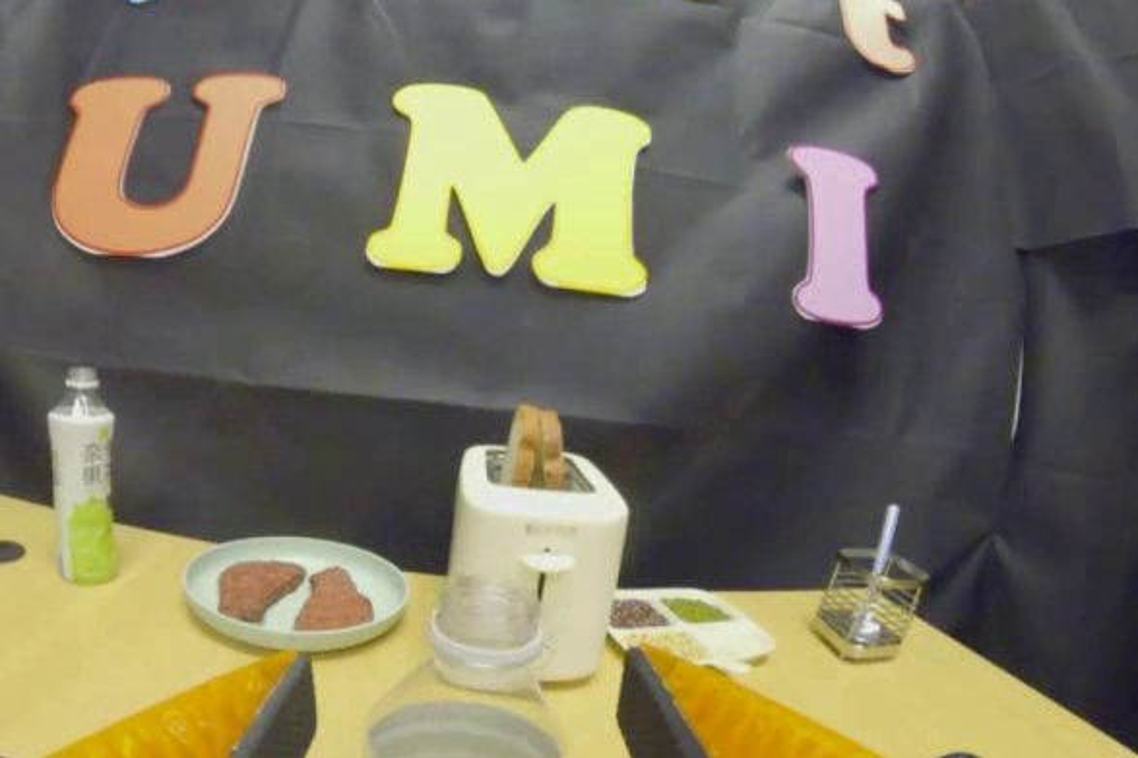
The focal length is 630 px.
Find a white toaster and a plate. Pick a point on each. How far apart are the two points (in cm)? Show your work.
White toaster: pixel (537, 536), depth ≈ 40.7 cm
Plate: pixel (272, 632), depth ≈ 41.5 cm
Difference across the image ≈ 21.2 cm
Depth difference = 41.5 − 40.7 = 0.8 cm
Straight-line distance = √(difference across the image² + depth difference²) = √(21.2² + 0.8²) = 21.2 cm
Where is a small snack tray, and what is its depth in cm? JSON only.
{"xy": [675, 619], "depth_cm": 53.7}
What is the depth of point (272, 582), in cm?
51.9
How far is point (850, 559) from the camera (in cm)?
51.7
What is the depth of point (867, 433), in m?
0.766
